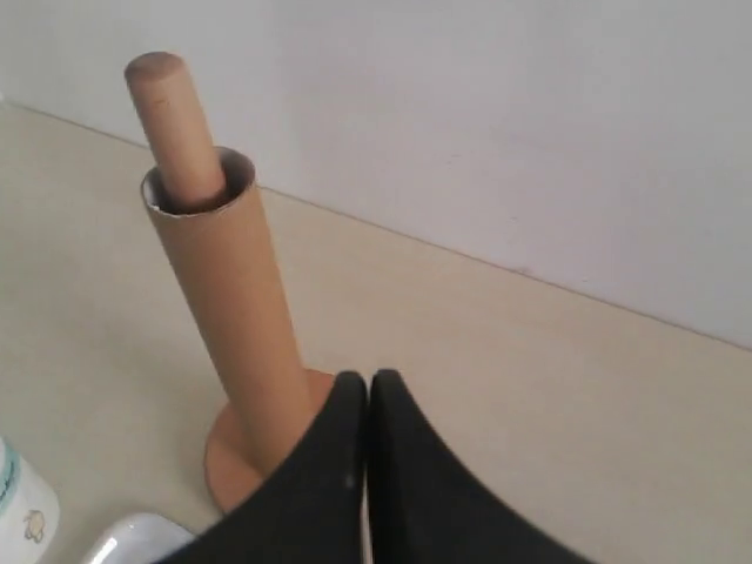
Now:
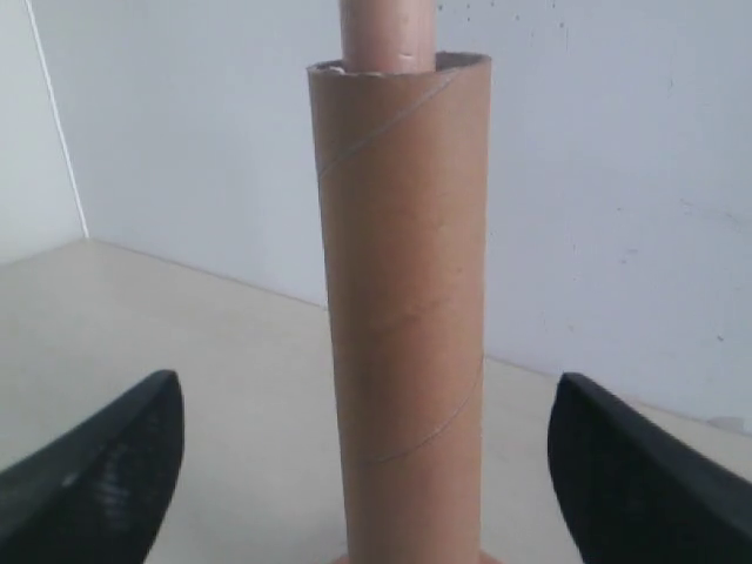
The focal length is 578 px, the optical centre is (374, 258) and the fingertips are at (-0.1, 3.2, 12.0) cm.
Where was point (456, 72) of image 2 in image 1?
[225, 208]
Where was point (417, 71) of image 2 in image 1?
[205, 196]
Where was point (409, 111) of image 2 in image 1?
[199, 232]
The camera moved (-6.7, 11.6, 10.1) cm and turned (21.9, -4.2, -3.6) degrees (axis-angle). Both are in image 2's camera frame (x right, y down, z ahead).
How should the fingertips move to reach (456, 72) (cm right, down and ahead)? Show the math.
Same point in image 1: (225, 208)
Lens distortion: small
Without the rotation = (225, 208) rotated by (-21.9, 4.2, 3.6) degrees = (261, 425)
Disparity in y = 425 - 72 = 353 px
Pixels from centre = 425 - 258 = 167 px
Depth = (focal length · move down - pixels from centre · move ahead) / disparity = (578 · 11.6 - 167 · 10.1) / 353 = (6704.8 - 1686.7) / 353 = 5018.1 / 353 = 14.2 cm
Right of the camera = (x - centre x) · depth / focal length = (456 - 374) · 14.2 / 578 = 2.0 cm
Down from the camera = (y - centre y) · depth / focal length = (72 - 258) · 14.2 / 578 = -4.6 cm
Offset = (right, down, depth) - fingertips = (2.0, -4.6, 14.2) - (-0.1, 3.2, 12.0) = (2.1, -7.8, 2.2) cm
Between the fingers? no
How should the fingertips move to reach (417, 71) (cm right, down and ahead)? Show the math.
Same point in image 1: (205, 196)
Lens distortion: small
Without the rotation = (205, 196) rotated by (-21.9, 4.2, 3.6) degrees = (243, 411)
Disparity in y = 411 - 71 = 340 px
Pixels from centre = 411 - 258 = 153 px
Depth = (focal length · move down - pixels from centre · move ahead) / disparity = (578 · 11.6 - 153 · 10.1) / 340 = (6704.8 - 1545.3) / 340 = 5159.5 / 340 = 15.2 cm
Right of the camera = (x - centre x) · depth / focal length = (417 - 374) · 15.2 / 578 = 1.1 cm
Down from the camera = (y - centre y) · depth / focal length = (71 - 258) · 15.2 / 578 = -4.9 cm
Offset = (right, down, depth) - fingertips = (1.1, -4.9, 15.2) - (-0.1, 3.2, 12.0) = (1.2, -8.1, 3.2) cm
Between the fingers? no
